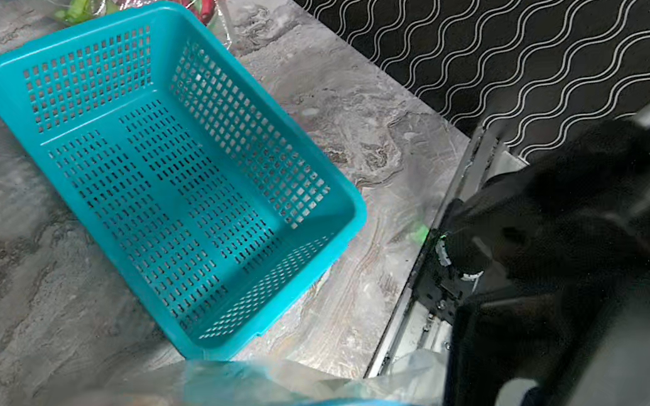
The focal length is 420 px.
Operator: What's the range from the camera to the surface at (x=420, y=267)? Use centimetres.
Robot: From the viewpoint of this photo, the surface at (x=420, y=267) is 62.5 cm away.
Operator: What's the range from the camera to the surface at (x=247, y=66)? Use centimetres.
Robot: From the viewpoint of this photo, the surface at (x=247, y=66) is 66.1 cm away.
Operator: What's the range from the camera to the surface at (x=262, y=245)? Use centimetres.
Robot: From the viewpoint of this photo, the surface at (x=262, y=245) is 51.4 cm away.
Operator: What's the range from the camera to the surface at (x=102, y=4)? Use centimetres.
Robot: From the viewpoint of this photo, the surface at (x=102, y=4) is 49.7 cm away.
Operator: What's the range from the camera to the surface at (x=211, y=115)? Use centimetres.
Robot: From the viewpoint of this photo, the surface at (x=211, y=115) is 53.7 cm away.
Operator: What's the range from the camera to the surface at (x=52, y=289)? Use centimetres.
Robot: From the viewpoint of this photo, the surface at (x=52, y=289) is 37.2 cm away.
